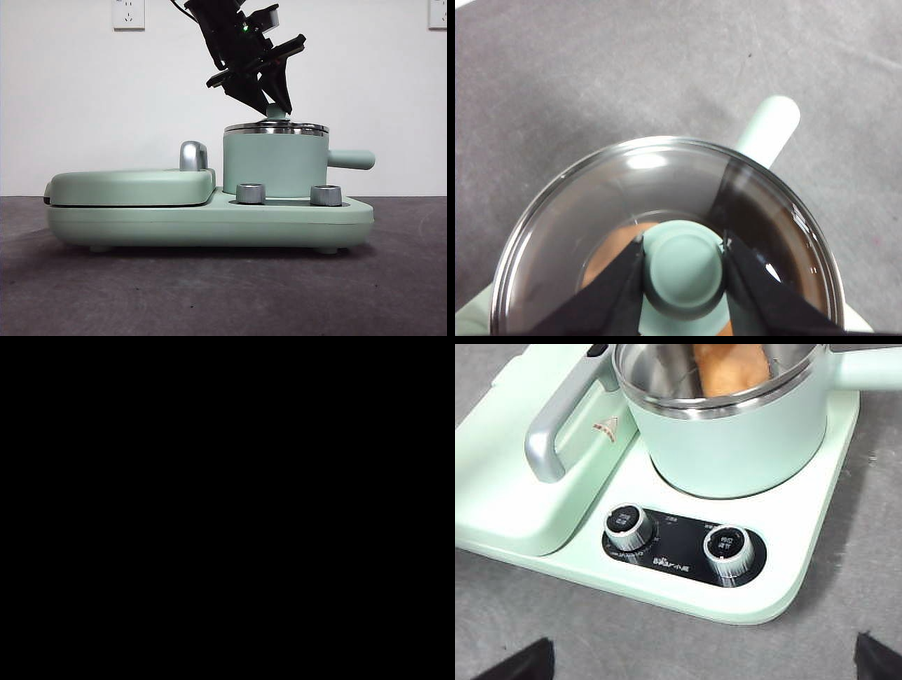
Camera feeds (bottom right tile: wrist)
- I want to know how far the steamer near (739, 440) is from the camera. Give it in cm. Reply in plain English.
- From where the picture was taken, the steamer near (739, 440) is about 33 centimeters away.
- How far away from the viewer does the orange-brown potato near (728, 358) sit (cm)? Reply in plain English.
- The orange-brown potato near (728, 358) is at a depth of 35 centimeters.
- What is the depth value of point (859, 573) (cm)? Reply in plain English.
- Point (859, 573) has a depth from the camera of 37 centimeters.
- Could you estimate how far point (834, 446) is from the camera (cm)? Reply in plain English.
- The z-distance from the camera to point (834, 446) is 38 centimeters.
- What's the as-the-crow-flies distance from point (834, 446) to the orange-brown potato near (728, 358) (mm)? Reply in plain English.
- A string stretched from point (834, 446) to the orange-brown potato near (728, 358) would measure 110 millimeters.
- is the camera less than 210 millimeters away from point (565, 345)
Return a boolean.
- false
